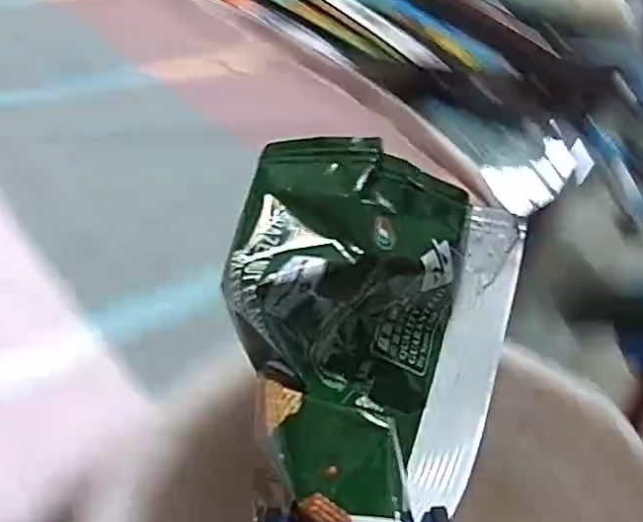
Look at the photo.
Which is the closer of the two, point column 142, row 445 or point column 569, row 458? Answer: Point column 142, row 445 is the nearer one.
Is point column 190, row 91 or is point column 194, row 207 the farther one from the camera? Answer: Point column 190, row 91 lies farther out.
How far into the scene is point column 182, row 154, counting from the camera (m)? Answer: Close to 0.349 meters.
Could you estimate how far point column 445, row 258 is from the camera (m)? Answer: Depth: 0.140 meters.
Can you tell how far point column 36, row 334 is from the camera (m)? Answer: Close to 0.222 meters.
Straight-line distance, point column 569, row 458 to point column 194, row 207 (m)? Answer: That's roughly 0.233 meters.
